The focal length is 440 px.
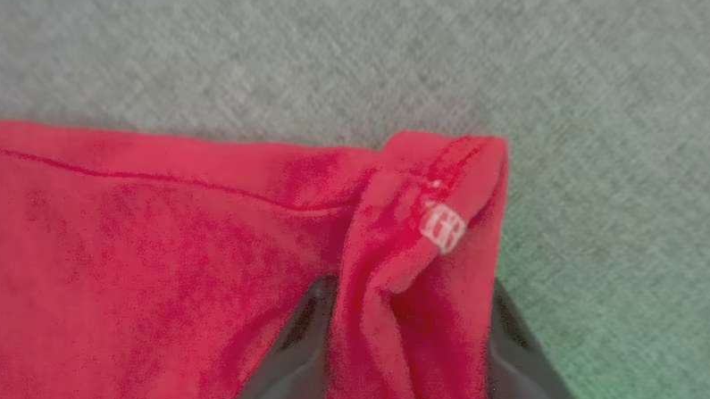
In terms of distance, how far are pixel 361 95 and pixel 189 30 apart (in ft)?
0.127

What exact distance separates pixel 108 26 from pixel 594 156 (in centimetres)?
10.5

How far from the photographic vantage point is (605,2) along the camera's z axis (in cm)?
8.3

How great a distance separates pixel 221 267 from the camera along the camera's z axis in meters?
0.100

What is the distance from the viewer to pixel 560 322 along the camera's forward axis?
8.6cm

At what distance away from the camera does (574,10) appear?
8.4 cm

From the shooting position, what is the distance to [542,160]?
3.38 inches

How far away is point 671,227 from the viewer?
0.083 meters

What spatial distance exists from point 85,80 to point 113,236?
34 millimetres

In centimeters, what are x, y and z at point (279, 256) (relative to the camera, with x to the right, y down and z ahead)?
(-1.6, 1.3, 9.8)

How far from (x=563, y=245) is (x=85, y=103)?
105mm

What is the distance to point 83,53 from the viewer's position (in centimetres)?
9.8

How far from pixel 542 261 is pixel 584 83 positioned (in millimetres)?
37

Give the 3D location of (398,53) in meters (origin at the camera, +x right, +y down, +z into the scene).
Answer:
(0.009, -0.030, 0.089)

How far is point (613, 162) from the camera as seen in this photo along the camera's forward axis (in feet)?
0.274

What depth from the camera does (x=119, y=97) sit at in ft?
0.323

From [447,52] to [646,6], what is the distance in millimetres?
40

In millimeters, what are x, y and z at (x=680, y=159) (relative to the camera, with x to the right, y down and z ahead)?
(65, -8, 82)
